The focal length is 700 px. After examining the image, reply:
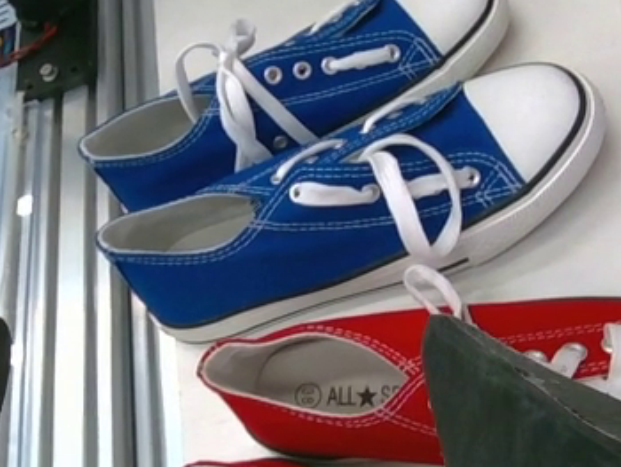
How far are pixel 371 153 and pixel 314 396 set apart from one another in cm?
11.8

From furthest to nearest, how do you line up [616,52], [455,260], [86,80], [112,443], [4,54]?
[4,54] → [86,80] → [616,52] → [112,443] → [455,260]

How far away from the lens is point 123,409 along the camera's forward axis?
38.1 centimetres

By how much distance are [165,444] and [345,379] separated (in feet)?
0.352

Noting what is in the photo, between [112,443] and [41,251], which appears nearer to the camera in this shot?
[112,443]

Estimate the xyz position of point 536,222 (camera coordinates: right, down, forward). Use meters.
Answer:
(0.107, -0.005, 0.348)

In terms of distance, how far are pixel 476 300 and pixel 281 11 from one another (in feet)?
0.837

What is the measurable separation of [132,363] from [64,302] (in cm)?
7.0

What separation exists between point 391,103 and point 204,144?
0.347ft

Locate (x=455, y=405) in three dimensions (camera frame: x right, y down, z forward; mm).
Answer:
(27, 33, 135)

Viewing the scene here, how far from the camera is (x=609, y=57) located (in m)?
0.396

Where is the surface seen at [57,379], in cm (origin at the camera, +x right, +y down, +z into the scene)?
(-15.2, 8.8, 40.2)

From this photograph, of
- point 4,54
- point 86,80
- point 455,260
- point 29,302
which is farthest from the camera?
point 4,54

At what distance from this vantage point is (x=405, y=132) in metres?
0.351

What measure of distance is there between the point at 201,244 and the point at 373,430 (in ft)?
0.417

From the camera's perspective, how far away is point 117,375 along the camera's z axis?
1.283ft

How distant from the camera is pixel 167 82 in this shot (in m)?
0.493

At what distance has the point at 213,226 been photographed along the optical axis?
0.346 metres

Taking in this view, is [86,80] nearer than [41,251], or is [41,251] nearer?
[41,251]

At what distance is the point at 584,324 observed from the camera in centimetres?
29.6

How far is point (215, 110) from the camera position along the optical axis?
1.215 ft

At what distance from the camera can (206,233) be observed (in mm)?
346

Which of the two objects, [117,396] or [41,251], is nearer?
[117,396]
